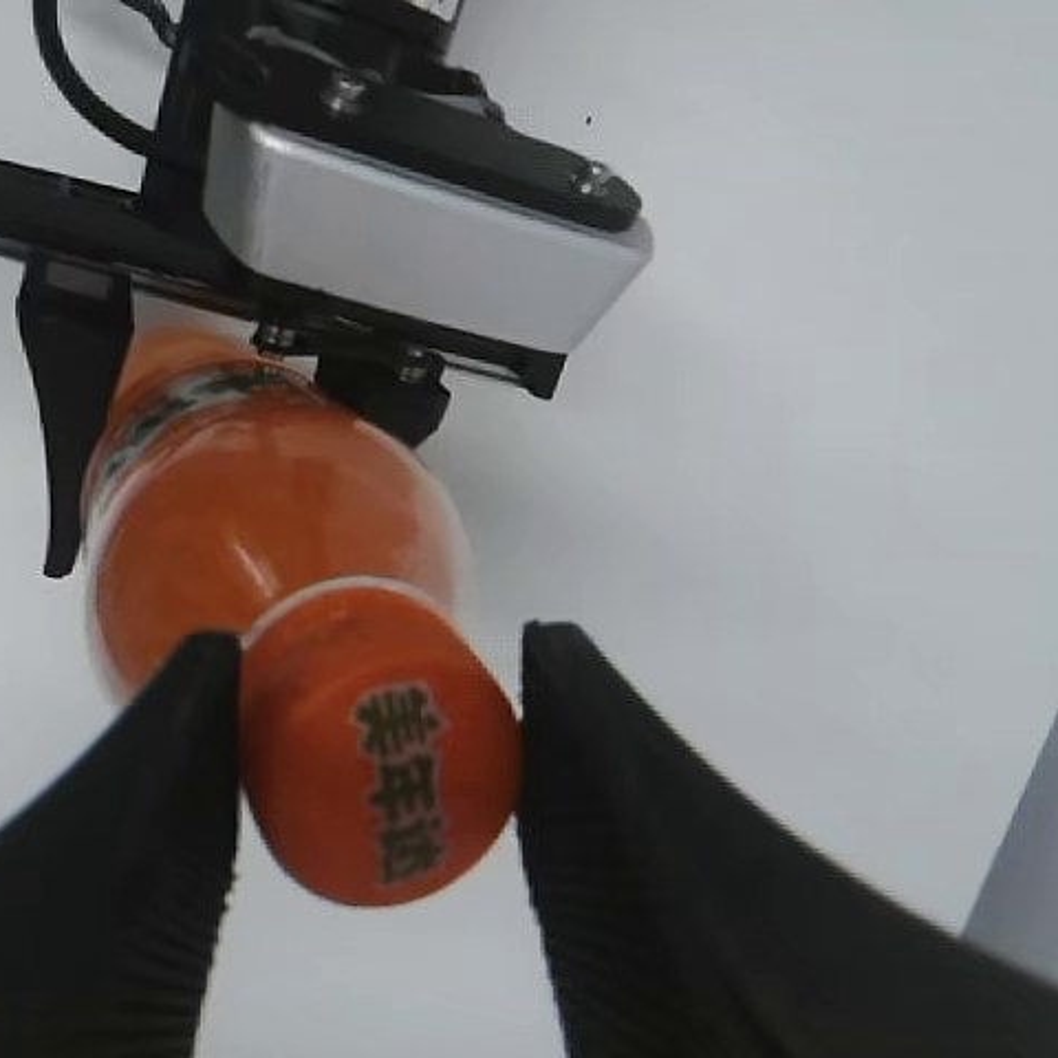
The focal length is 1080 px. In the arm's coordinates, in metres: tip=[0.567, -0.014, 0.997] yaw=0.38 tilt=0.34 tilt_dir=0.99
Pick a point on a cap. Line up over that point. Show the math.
Cap: at (382, 781)
Going straight down, the gripper lands at: (387, 717)
Offset right in the image ≈ -0.004 m
Offset up in the image ≈ -0.002 m
Image right, in the arm's axes = (cos(yaw), sin(yaw)) = (cos(0.38), sin(0.38)) = (0.929, 0.371)
Image up, in the arm's axes = (-sin(yaw), cos(yaw)) = (-0.371, 0.929)
Move = offset right × image right + offset up × image up = -0.004 × (0.929, 0.371) + (-0.002) × (-0.371, 0.929) = (-0.003, -0.003) m
Target = tip + move = (0.567, -0.014) + (-0.003, -0.003) = (0.564, -0.017) m
Length of the move = √((-0.003)² + (-0.003)²) = 0.004 m
Lined up before moving (within 0.02 m)? 0.004 < 0.02, so yes
